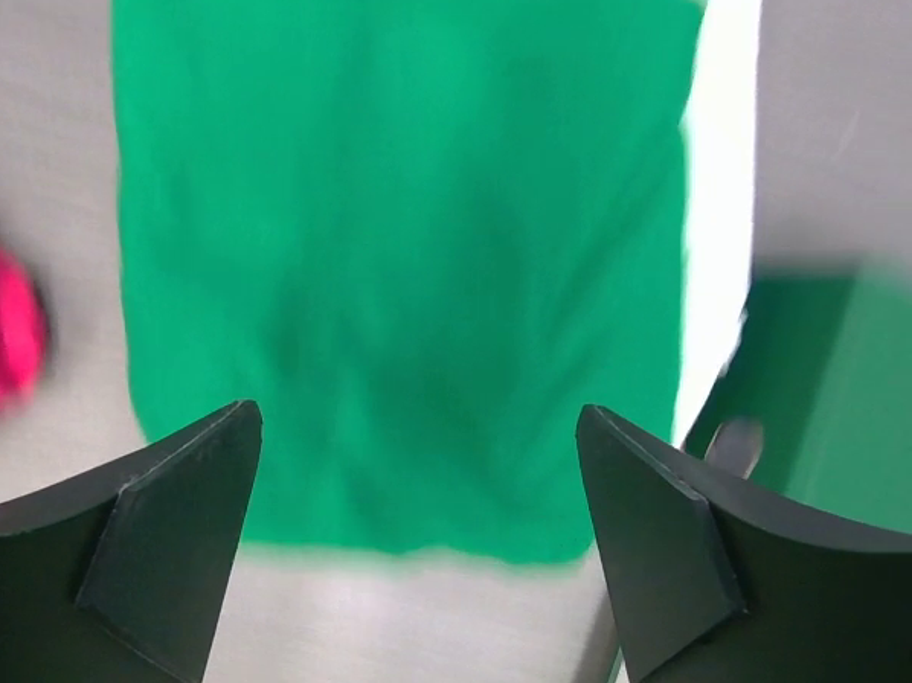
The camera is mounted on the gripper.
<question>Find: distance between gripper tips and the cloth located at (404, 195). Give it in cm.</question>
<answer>8.8</answer>
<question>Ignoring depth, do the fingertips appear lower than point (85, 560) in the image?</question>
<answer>no</answer>
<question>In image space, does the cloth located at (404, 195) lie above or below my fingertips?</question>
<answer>above</answer>
